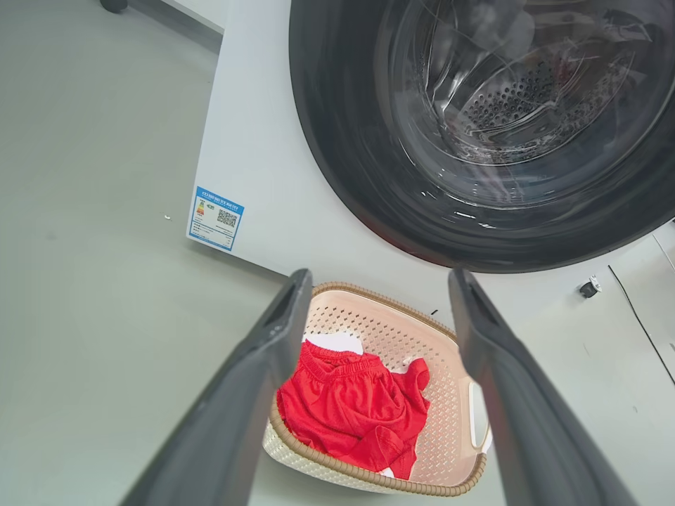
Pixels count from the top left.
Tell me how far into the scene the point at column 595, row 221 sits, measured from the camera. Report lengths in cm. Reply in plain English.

From the viewpoint of this photo, the point at column 595, row 221 is 41.6 cm away.

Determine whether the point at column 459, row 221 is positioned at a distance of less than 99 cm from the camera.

yes

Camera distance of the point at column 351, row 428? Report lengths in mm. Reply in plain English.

Looking through the camera, the point at column 351, row 428 is about 465 mm away.

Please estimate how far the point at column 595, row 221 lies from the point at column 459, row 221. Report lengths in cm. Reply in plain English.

The estimated distance from the point at column 459, row 221 to the point at column 595, row 221 is 18.0 cm.

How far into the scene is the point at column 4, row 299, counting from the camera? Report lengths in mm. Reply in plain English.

The point at column 4, row 299 has a depth from the camera of 462 mm.

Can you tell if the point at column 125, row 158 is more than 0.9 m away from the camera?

no

